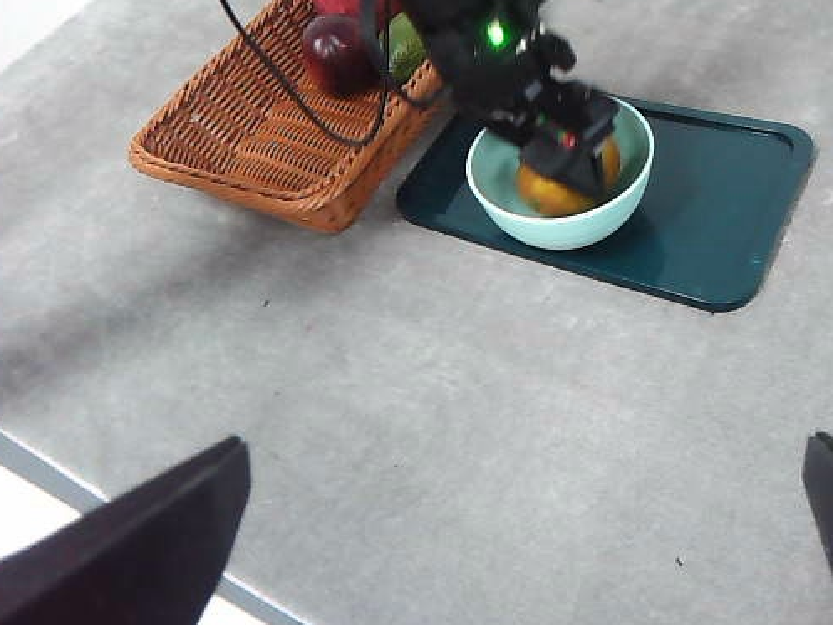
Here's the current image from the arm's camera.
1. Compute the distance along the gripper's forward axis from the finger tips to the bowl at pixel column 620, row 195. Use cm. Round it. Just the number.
34
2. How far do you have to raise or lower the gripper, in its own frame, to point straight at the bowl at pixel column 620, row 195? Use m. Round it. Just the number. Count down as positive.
0.05
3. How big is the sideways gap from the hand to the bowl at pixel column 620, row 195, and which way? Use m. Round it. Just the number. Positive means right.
0.06
